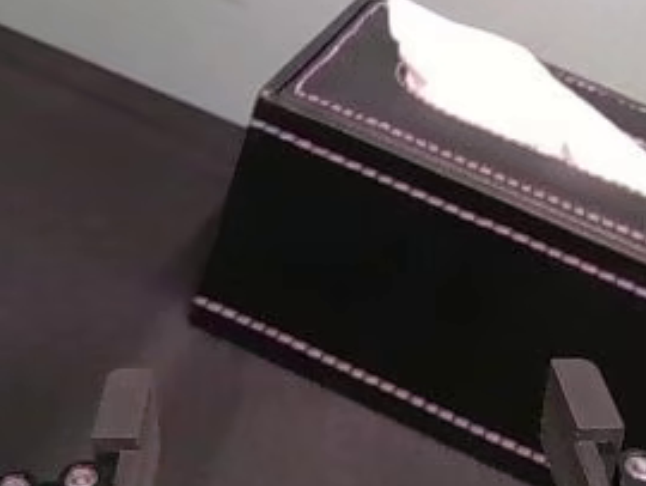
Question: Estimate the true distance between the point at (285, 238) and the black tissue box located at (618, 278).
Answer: Best guess: 10.2 cm.

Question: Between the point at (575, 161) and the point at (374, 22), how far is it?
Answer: Roughly 9.8 cm in a straight line.

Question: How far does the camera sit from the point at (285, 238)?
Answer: I'd say 30.5 cm.

